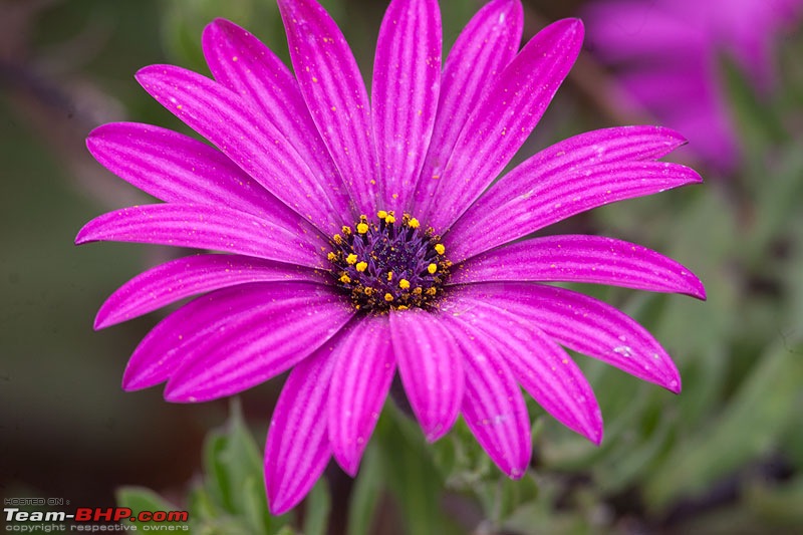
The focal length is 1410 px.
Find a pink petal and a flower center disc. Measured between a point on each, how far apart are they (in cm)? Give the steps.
Pink petal: pixel (581, 265), depth ≈ 12.9 cm
Flower center disc: pixel (388, 263), depth ≈ 14.9 cm
Offset in the image plane ≈ 1.8 cm
Depth offset = 14.9 − 12.9 = 2.0 cm
Distance = √(offset in the image plane² + depth offset²) = √(1.8² + 2.0²) = 2.7 cm
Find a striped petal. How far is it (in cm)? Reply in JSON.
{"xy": [206, 233], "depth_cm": 12.7}
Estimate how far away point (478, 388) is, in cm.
12.2
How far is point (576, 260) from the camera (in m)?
0.130
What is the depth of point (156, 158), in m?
0.132
